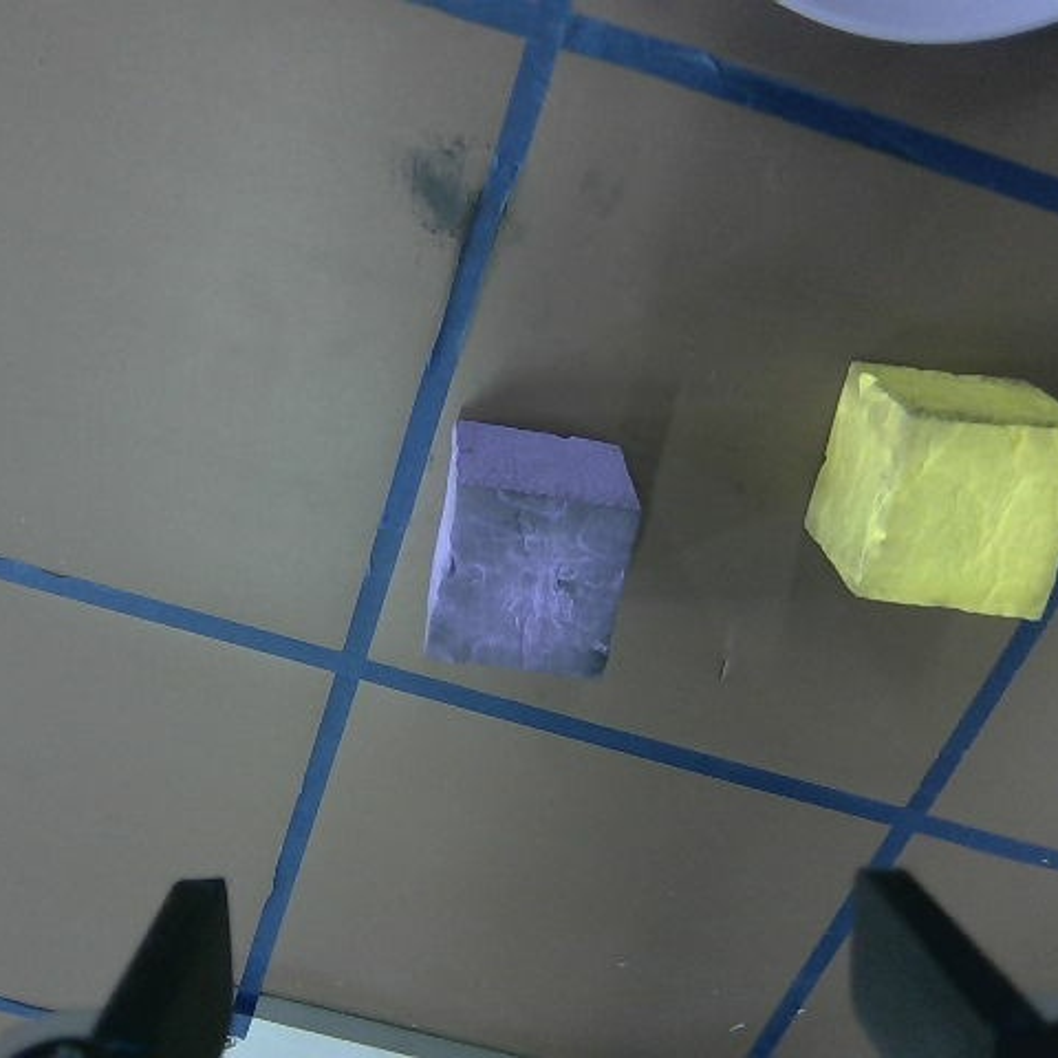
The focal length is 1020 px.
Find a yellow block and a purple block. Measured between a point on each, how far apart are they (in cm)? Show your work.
Yellow block: pixel (957, 490), depth ≈ 30.0 cm
Purple block: pixel (534, 552), depth ≈ 31.4 cm
Difference in the image plane ≈ 12.5 cm
Depth difference = 31.4 − 30.0 = 1.4 cm
Straight-line distance = √(difference in the image plane² + depth difference²) = √(12.5² + 1.4²) = 12.6 cm
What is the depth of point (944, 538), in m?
0.306
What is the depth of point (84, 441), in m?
0.366
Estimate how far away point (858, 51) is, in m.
0.305
